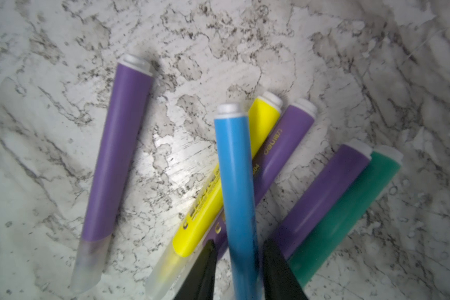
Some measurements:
the yellow pen located at <264, 113> forward distance from tips along the approach axis (m)	0.022
required lateral move for the purple pen located at <133, 79>	left
end effector to the purple pen located at <133, 79> axial (m)	0.027
TCP correction for the blue pen located at <232, 156> (m; use signs: + is right and up)	[-0.004, 0.054]
the yellow pen located at <264, 113> in-plane end effector correction (m; count right and up as positive)	[0.010, 0.065]
